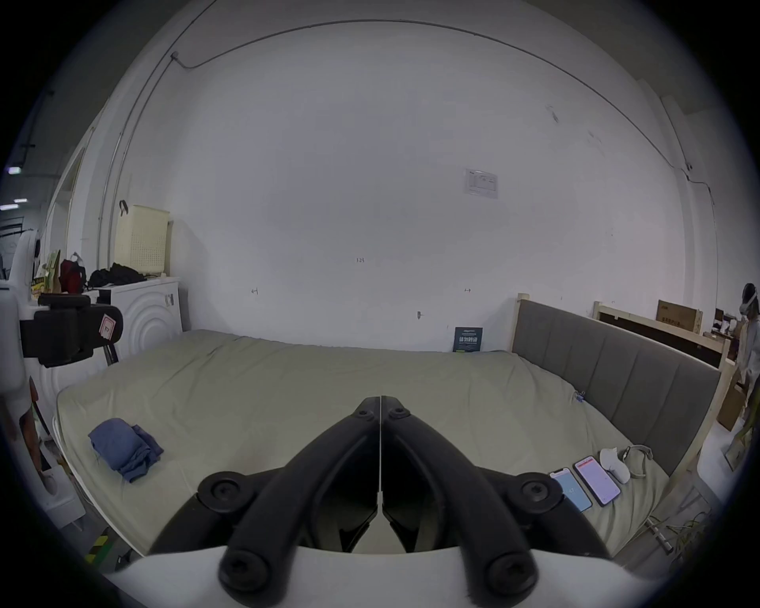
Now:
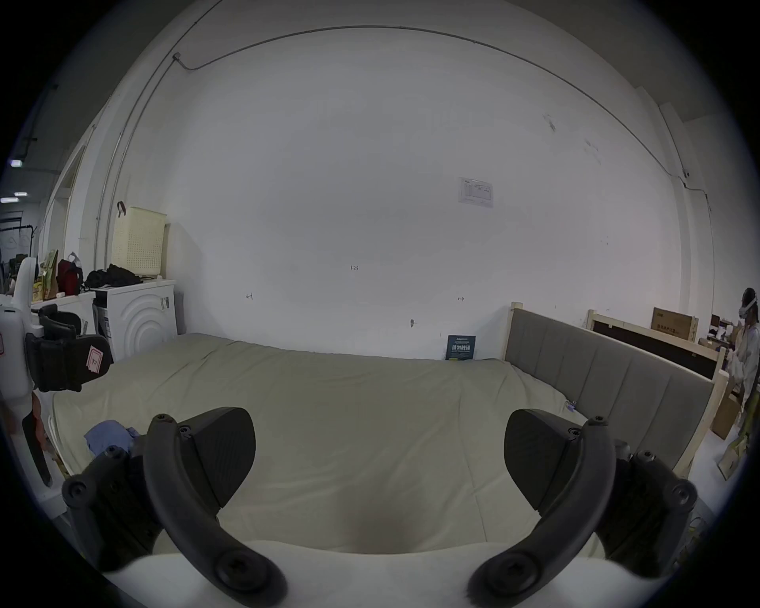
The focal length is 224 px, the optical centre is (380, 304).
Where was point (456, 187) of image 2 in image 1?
[461, 178]
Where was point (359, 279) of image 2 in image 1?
[365, 271]
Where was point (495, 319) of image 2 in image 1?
[502, 310]
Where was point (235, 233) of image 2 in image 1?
[239, 228]
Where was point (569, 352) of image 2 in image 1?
[577, 342]
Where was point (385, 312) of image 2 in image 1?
[392, 304]
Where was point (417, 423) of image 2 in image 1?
[427, 414]
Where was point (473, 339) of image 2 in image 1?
[480, 330]
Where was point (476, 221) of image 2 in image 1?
[481, 213]
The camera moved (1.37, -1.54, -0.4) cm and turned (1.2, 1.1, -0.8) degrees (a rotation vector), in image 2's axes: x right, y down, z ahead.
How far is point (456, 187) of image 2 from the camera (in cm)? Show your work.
Match in image 1: (461, 178)
Lens distortion: too large to triangulate
Depth ~ 115.0 cm
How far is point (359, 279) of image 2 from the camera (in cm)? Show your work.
Match in image 1: (365, 271)
Lens distortion: small
Without the rotation = (365, 271) rotated by (-1.2, -1.1, 0.8) degrees = (361, 275)
Shift in y = 275 - 279 = -4 px, too small to triangulate
Depth ~ 121.5 cm
